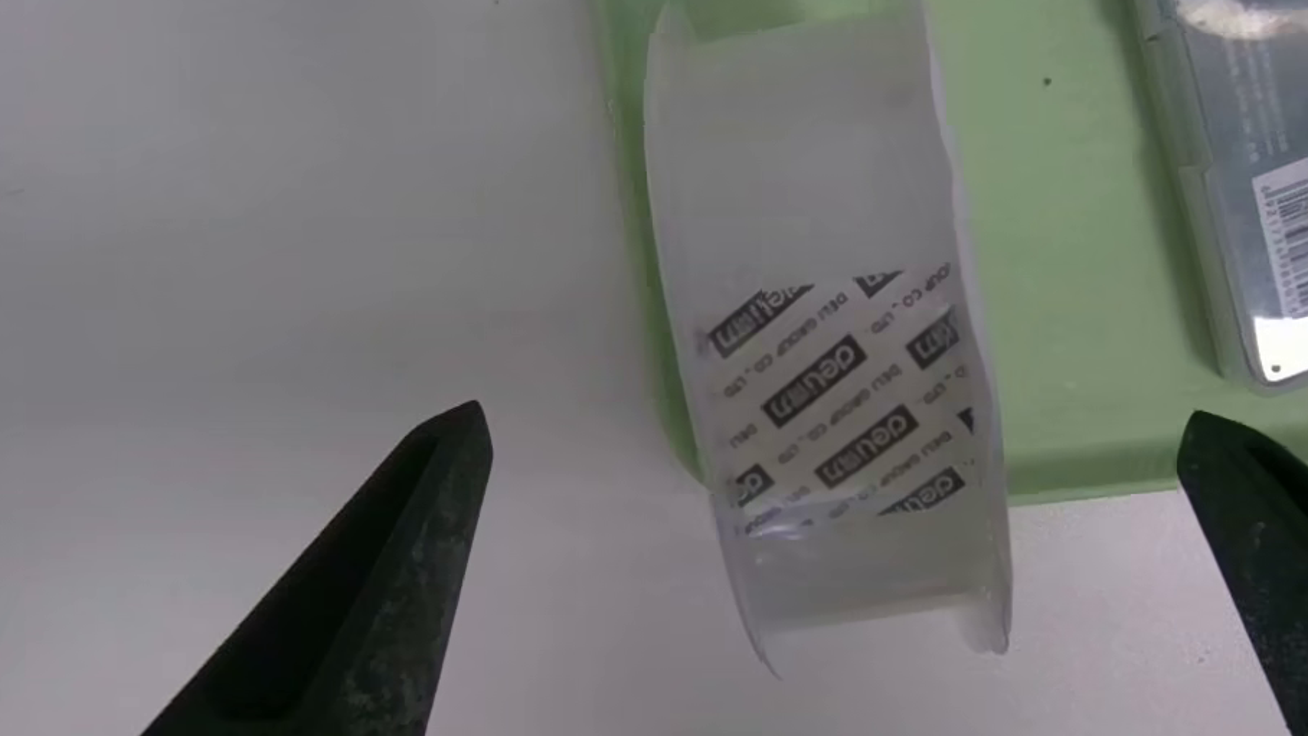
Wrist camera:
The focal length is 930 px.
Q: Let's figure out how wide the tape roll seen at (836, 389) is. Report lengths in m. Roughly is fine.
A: 0.03 m
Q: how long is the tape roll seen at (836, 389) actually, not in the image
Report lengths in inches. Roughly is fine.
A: 3 in
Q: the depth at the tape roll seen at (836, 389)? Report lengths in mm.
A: 109 mm
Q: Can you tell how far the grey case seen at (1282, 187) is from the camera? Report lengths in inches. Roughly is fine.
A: 7 in
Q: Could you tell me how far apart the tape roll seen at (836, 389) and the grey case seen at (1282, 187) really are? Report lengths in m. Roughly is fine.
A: 0.12 m
